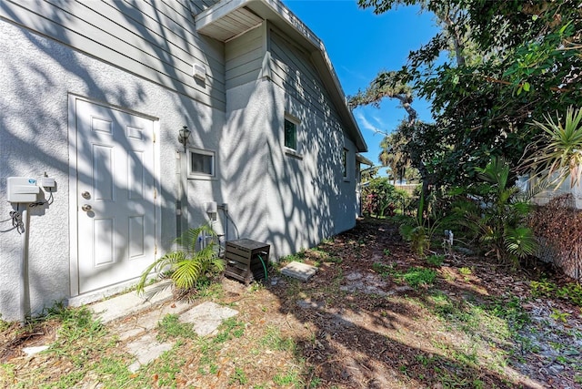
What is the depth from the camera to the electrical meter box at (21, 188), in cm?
222.9
